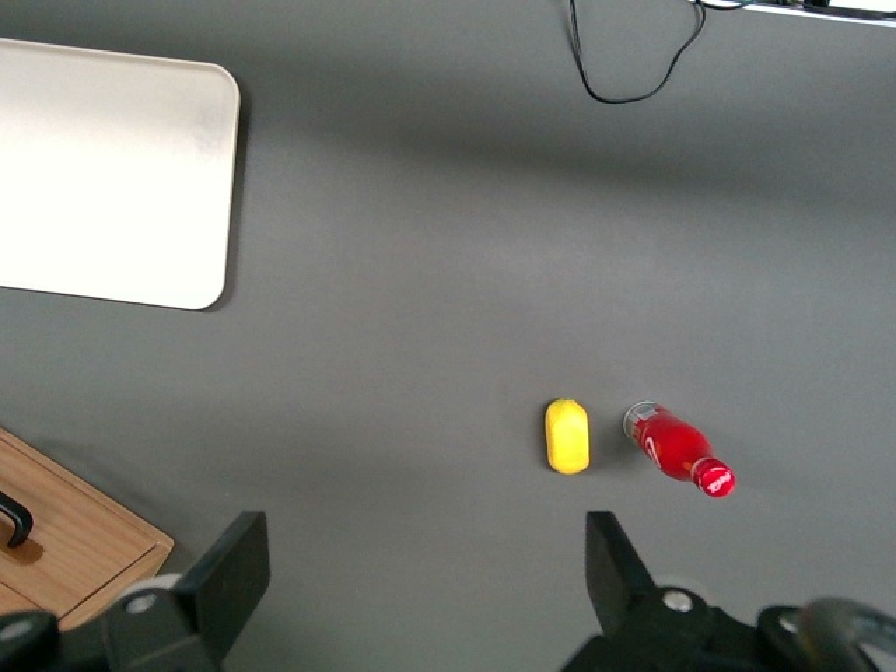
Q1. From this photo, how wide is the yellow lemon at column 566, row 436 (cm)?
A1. 5 cm.

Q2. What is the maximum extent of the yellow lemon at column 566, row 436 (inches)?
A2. 3 in.

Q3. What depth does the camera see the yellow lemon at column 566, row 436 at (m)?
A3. 0.56 m.

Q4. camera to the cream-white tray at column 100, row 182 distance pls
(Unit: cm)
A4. 59 cm.

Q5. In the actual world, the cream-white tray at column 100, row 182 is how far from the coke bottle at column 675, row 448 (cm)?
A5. 66 cm.

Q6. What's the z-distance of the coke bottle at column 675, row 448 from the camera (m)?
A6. 0.48 m.

